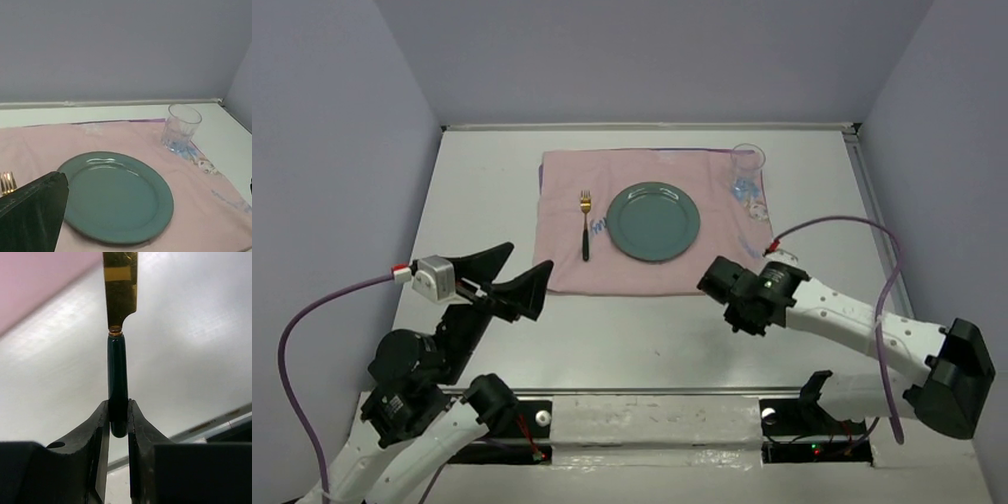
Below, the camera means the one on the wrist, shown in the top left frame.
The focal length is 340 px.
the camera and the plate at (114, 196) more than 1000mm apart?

No.

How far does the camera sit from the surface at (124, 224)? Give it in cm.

56cm.

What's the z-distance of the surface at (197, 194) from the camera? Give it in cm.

68cm.

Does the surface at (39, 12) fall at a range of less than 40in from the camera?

Yes.

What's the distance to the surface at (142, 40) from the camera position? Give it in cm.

85cm.

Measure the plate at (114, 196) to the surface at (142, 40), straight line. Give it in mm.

420mm.

